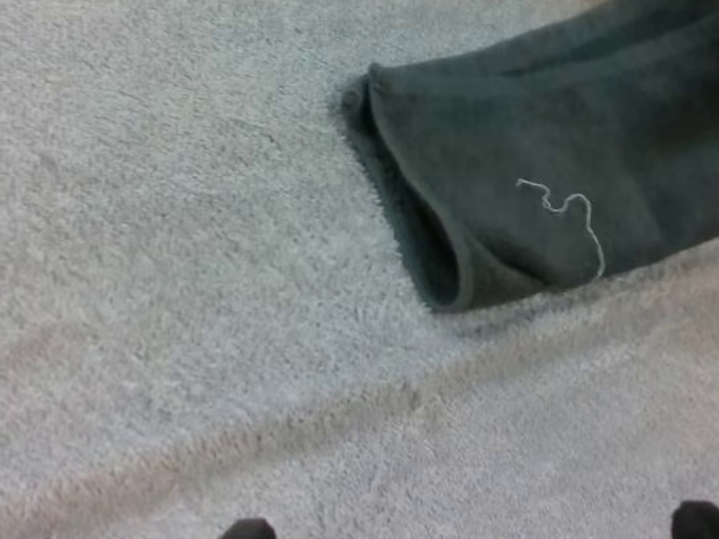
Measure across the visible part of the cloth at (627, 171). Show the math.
Real span: about 13.9 cm
Endpoints: (572, 19), (659, 258)
Span in pixels = sqrt((659 - 572)^2 + (258 - 19)^2) = 254 px
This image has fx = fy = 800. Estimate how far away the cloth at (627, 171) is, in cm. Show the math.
Depth = focal length * real span / span in pixels = 800 * 13.9 / 254 = 43.8 cm
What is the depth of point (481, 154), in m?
0.389
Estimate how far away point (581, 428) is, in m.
0.370
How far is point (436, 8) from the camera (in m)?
0.419
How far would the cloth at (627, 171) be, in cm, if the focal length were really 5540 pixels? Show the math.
Depth = focal length * real span / span in pixels = 5540 * 13.9 / 254 = 303.2 cm
